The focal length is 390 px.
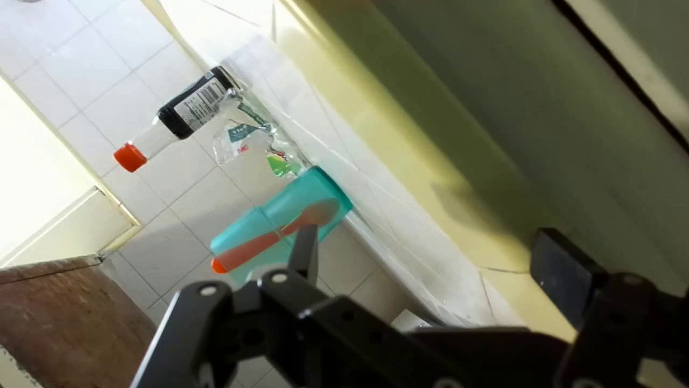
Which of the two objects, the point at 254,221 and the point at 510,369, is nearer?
the point at 510,369

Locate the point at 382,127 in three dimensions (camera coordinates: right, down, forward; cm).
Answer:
(1.6, -3.0, 17.8)

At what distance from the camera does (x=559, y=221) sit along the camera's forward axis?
172mm

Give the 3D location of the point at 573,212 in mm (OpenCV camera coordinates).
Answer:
(100, 8, 175)

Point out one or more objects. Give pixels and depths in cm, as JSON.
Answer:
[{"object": "teal cup", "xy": [282, 207], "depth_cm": 42.5}, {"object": "red-capped bottle", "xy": [180, 114], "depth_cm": 48.2}]

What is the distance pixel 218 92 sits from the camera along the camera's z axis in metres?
0.49

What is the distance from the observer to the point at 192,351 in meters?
0.09

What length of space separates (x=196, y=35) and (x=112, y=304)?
1.380 ft

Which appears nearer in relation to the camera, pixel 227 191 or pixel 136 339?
pixel 136 339

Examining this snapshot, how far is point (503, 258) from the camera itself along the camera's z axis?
178mm

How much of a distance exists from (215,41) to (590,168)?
1.180 feet

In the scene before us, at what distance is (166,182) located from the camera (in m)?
0.69

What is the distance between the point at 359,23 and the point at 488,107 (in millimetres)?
65

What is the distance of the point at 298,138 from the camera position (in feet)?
1.36

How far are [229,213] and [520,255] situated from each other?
59.9 cm

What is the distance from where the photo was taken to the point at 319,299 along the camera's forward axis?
10.1 centimetres

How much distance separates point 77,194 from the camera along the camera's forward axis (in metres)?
0.68
